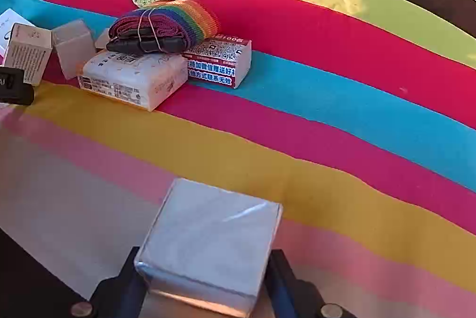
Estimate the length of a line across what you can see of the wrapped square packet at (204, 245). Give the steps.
Real size: about 4.3 cm
Edge pixels: (149, 229), (266, 263)
Apparent size = sqrt((266 - 149)^2 + (263 - 229)^2) = 122 px
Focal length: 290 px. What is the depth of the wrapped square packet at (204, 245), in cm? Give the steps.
Depth = focal length * real size / apparent size = 290 * 4.3 / 122 = 10.2 cm
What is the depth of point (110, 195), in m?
0.15
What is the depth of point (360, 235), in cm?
13.5
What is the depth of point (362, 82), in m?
0.22
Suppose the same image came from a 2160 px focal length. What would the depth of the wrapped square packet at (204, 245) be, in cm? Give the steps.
Depth = focal length * real size / apparent size = 2160 * 4.3 / 122 = 76.1 cm
